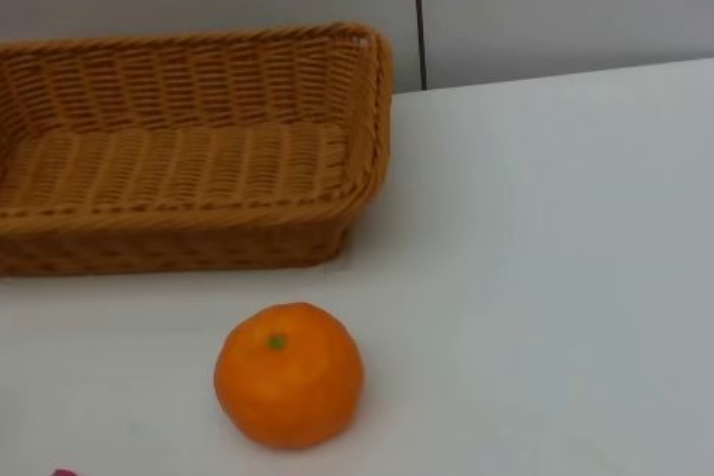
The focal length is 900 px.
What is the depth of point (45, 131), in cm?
65.0
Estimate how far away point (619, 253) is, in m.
0.532
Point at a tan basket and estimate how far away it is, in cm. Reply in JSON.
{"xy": [223, 148], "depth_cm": 63.1}
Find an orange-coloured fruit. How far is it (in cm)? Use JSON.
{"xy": [291, 365], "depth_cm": 41.8}
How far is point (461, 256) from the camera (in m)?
0.542
